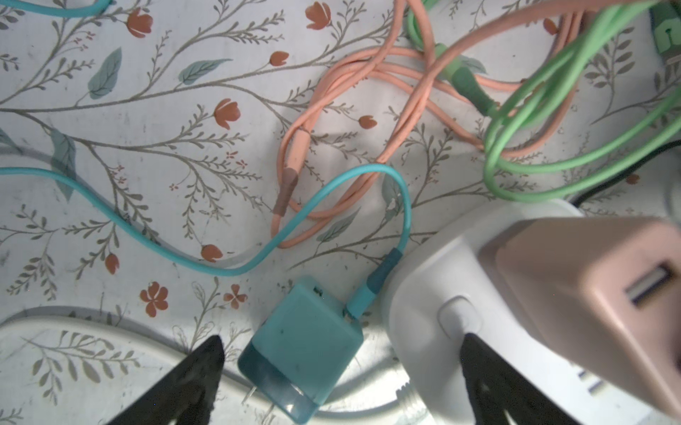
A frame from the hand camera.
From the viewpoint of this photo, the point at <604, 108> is 0.132 m away.
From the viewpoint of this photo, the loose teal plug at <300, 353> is 0.104 m away.
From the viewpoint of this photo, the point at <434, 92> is 0.135 m away.
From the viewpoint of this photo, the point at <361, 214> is 0.132 m away.
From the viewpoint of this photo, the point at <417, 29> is 0.132 m away.
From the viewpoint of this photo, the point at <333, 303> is 0.118 m away.
